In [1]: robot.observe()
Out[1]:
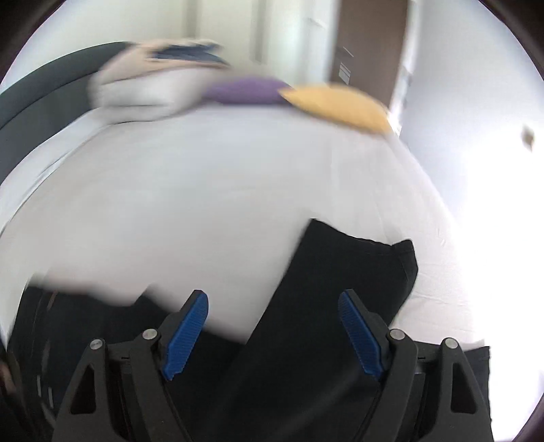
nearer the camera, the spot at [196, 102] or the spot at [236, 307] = the spot at [236, 307]
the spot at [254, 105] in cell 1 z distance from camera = 82 cm
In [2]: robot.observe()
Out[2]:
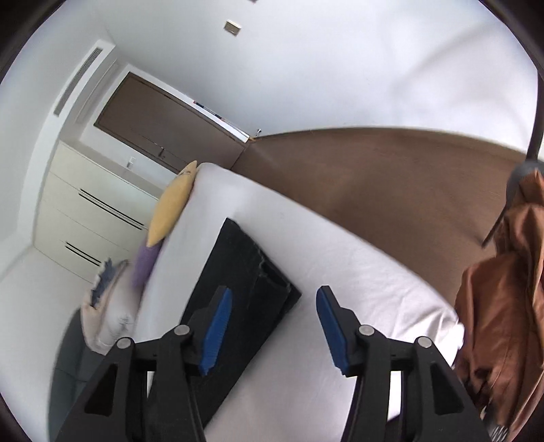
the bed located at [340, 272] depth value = 17 cm
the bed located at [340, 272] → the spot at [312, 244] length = 5 cm
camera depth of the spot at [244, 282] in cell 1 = 27 cm
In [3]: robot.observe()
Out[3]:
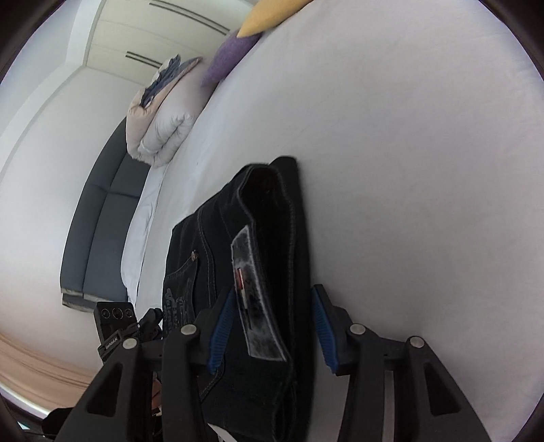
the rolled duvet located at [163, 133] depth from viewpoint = 96 cm
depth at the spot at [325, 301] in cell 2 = 9 cm
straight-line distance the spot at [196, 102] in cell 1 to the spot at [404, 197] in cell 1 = 91 cm
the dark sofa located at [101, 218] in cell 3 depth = 130 cm
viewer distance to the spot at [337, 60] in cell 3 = 16 cm
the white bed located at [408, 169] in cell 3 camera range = 9 cm
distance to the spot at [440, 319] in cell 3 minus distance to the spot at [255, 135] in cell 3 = -20 cm
